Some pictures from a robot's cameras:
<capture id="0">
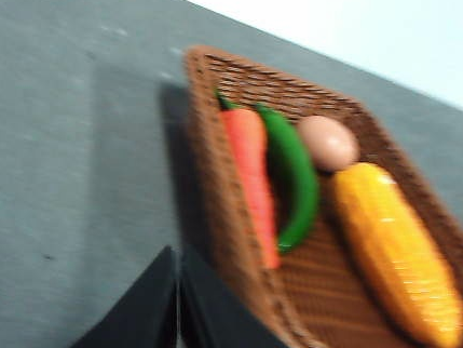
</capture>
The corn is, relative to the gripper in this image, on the right.
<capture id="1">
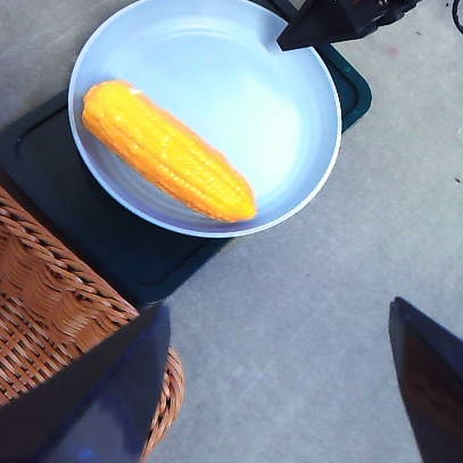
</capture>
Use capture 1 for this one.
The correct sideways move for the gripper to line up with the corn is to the left.
